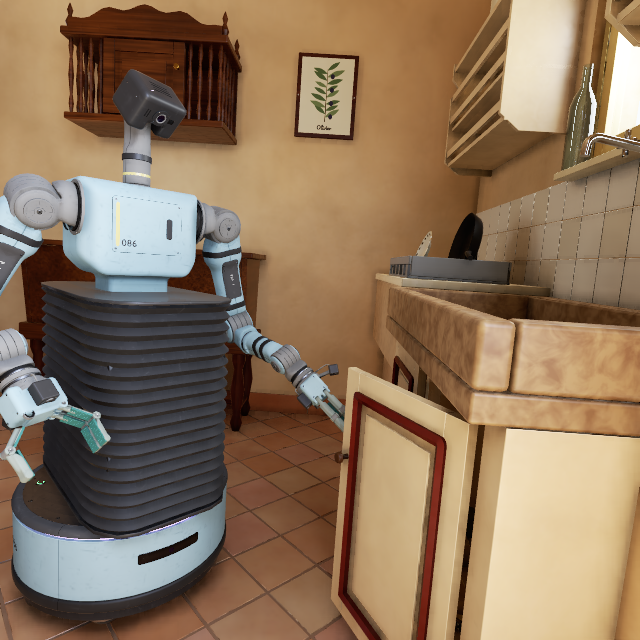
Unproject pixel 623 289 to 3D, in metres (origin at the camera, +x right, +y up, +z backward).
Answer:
(0.746, 0.075, -1.091)

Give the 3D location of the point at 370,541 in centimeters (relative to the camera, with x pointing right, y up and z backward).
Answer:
(10.2, -45.0, -90.0)

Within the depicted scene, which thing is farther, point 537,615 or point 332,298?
point 332,298

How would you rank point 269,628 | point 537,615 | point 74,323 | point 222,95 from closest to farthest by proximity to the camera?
point 537,615 → point 74,323 → point 269,628 → point 222,95

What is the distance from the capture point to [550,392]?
57.1cm

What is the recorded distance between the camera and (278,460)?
1839 millimetres

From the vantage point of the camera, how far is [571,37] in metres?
1.374

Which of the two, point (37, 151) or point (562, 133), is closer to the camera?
point (562, 133)

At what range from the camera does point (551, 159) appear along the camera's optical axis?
151.5cm

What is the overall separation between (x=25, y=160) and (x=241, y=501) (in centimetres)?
208.4

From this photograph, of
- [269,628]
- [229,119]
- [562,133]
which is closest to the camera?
[269,628]

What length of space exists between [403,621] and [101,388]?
0.709 meters

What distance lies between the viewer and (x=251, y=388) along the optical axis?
7.959 ft

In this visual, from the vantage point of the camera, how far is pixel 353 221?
90.64 inches

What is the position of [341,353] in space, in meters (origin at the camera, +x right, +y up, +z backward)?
(0.116, -0.180, -2.389)

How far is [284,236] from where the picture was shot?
232.1 centimetres

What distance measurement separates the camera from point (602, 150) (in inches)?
50.31

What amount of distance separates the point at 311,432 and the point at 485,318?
1.707 m

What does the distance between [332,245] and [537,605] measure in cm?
189.7

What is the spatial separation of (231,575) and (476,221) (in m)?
1.366

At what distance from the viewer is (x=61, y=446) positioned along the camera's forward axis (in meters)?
1.050

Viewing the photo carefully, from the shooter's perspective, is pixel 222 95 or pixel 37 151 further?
pixel 37 151

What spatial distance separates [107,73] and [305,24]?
972 mm
